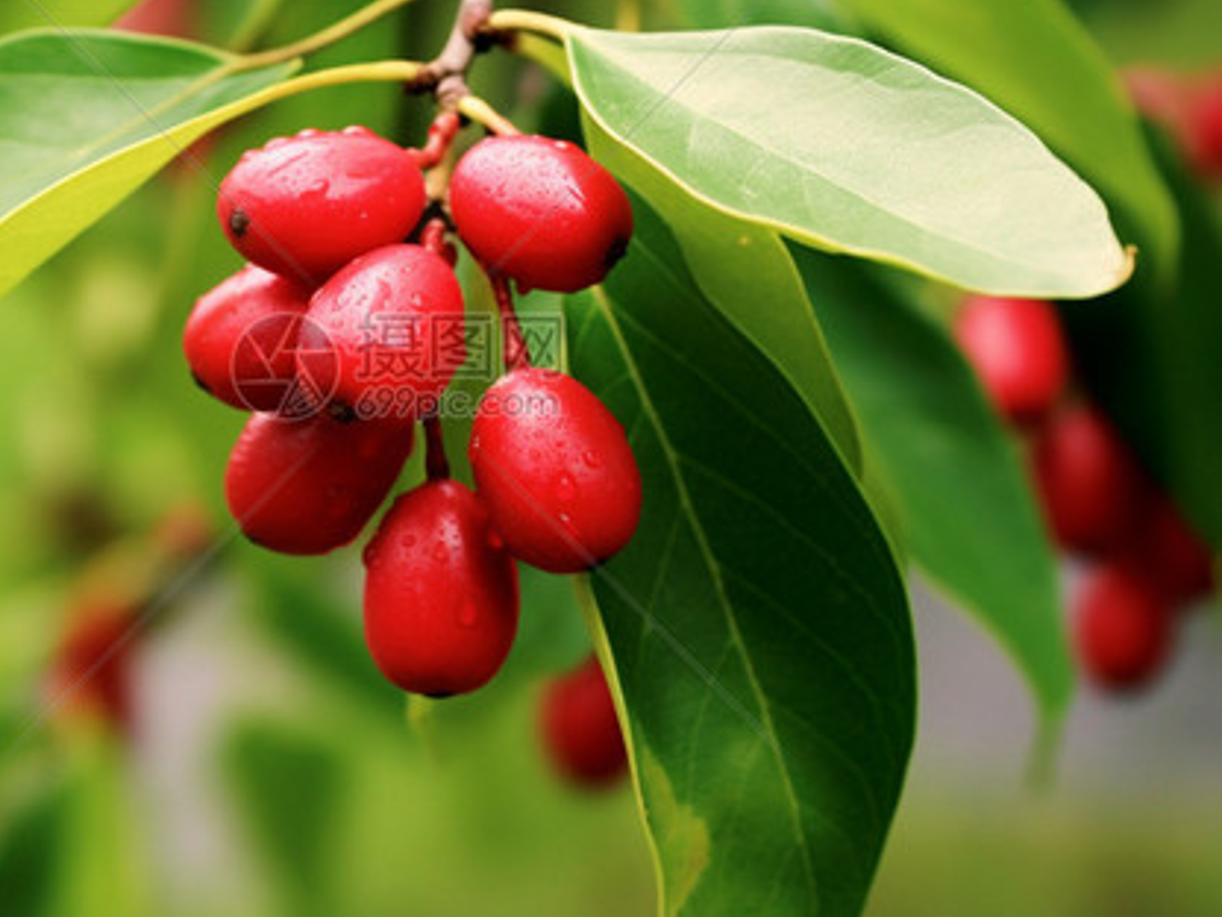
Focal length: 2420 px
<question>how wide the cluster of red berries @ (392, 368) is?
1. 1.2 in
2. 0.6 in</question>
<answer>1</answer>
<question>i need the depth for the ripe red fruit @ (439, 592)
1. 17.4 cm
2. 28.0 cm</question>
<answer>1</answer>
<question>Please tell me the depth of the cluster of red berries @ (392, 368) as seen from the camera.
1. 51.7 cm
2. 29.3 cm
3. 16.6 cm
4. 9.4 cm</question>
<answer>3</answer>
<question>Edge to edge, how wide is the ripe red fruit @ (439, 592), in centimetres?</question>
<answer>1.1 cm.</answer>
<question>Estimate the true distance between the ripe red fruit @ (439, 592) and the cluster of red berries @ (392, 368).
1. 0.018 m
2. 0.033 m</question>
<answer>1</answer>
